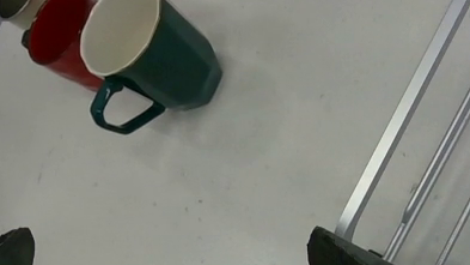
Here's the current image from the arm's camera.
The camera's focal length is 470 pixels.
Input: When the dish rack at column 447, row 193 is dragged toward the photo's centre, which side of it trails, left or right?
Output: Right
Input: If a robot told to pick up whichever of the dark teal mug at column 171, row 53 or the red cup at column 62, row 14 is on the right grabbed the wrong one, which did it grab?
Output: The red cup
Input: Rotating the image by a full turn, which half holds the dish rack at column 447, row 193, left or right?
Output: Right
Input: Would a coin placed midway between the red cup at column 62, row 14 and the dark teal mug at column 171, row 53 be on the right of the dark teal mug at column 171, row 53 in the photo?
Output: No
